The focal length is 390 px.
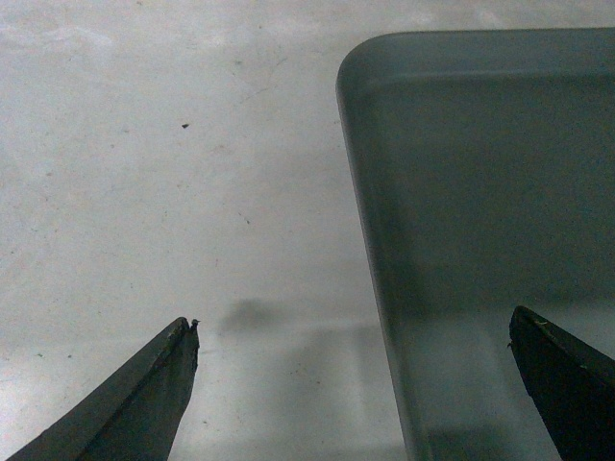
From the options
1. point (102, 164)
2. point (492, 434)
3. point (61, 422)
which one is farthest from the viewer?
point (102, 164)

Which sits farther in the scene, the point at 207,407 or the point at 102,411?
the point at 207,407

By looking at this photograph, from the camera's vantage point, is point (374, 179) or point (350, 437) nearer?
point (350, 437)

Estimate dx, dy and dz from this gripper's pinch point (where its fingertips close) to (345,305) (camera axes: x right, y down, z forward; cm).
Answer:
(0.1, -0.1, 2.1)

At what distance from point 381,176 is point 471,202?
1.34 inches

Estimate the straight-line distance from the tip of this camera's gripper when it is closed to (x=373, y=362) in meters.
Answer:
0.021

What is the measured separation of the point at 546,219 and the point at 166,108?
0.514ft

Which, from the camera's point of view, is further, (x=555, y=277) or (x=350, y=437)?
(x=555, y=277)

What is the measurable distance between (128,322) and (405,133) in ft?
0.399

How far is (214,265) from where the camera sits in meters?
0.127

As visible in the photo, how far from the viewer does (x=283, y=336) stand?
116 millimetres

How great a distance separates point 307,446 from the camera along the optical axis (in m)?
0.102

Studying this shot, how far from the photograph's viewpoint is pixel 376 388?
11.0 cm

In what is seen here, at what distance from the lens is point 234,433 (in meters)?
0.103

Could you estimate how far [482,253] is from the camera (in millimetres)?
130

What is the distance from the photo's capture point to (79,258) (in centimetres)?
12.7

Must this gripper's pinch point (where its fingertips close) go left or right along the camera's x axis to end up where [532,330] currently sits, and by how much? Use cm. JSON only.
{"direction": "right", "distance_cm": 4.4}

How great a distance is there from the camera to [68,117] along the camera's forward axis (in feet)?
0.523

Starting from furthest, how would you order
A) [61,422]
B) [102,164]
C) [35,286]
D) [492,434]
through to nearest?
[102,164], [35,286], [492,434], [61,422]

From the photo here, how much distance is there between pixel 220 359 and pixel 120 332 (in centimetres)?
3.2

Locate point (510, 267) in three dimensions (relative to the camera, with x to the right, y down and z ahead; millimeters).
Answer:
(66, 10, 128)

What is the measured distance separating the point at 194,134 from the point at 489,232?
0.118 metres

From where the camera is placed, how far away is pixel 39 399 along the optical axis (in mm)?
106

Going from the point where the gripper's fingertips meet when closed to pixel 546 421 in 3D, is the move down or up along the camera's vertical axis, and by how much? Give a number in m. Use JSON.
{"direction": "down", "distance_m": 0.020}

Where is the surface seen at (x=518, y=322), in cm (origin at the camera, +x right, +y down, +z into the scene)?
(5.2, 2.2, 9.6)

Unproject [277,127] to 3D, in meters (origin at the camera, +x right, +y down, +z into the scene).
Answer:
(-0.015, -0.045, 0.159)

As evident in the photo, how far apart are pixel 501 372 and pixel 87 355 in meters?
0.119
